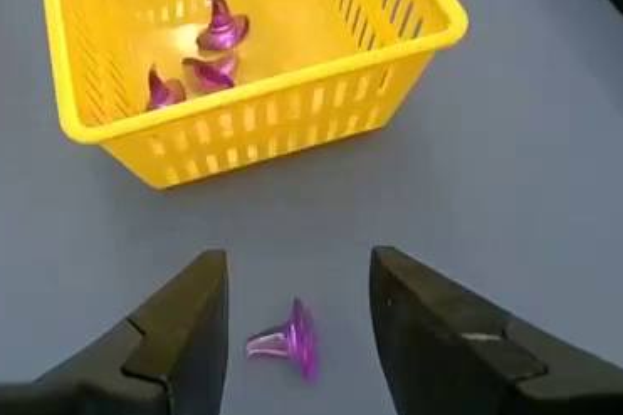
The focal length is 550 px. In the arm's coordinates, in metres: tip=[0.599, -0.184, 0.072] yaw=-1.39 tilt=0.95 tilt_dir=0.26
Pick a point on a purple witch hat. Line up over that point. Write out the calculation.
Purple witch hat: at (286, 341)
Spot straight below the gripper: (299, 372)
Error right in the picture ≈ -0.003 m
Error up in the picture ≈ 0.009 m
Picture right, in the arm's axes = (cos(yaw), sin(yaw)) = (cos(-1.39), sin(-1.39)) = (0.180, -0.984)
Picture up, in the arm's axes = (-sin(yaw), cos(yaw)) = (0.984, 0.180)
Move = error right * picture right + error up * picture up = -0.003 * (0.180, -0.984) + 0.009 * (0.984, 0.180) = (0.008, 0.005) m
Goal = tip + move = (0.599, -0.184) + (0.008, 0.005) = (0.607, -0.179) m
Distance to move = sqrt(0.008^2 + 0.005^2) = 0.009 m
Lined up before the move (within 0.02 m)? 0.009 < 0.02, so yes
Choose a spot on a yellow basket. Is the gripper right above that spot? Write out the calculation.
Yellow basket: at (246, 32)
Spot straight below the gripper: (299, 372)
Error right in the picture ≈ -0.015 m
Error up in the picture ≈ 0.134 m
Picture right, in the arm's axes = (cos(yaw), sin(yaw)) = (cos(-1.39), sin(-1.39)) = (0.180, -0.984)
Picture up, in the arm's axes = (-sin(yaw), cos(yaw)) = (0.984, 0.180)
Move = error right * picture right + error up * picture up = -0.015 * (0.180, -0.984) + 0.134 * (0.984, 0.180) = (0.129, 0.039) m
Goal = tip + move = (0.599, -0.184) + (0.129, 0.039) = (0.728, -0.145) m
Distance to move = sqrt(0.129^2 + 0.039^2) = 0.135 m
Lined up (within 0.02 m)? 0.135 >= 0.02, so no
